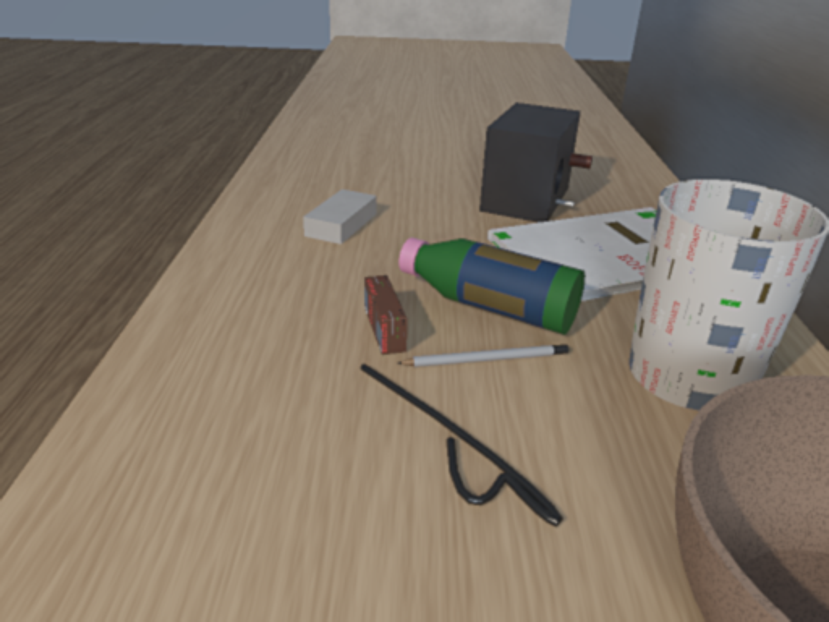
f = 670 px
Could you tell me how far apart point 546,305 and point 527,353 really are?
0.038 m.
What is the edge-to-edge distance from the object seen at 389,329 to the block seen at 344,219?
0.120 m.
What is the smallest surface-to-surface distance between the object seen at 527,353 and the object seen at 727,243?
0.042 m.
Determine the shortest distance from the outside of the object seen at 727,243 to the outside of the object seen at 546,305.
0.046 m.
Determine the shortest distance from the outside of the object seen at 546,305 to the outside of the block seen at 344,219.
0.090 m.
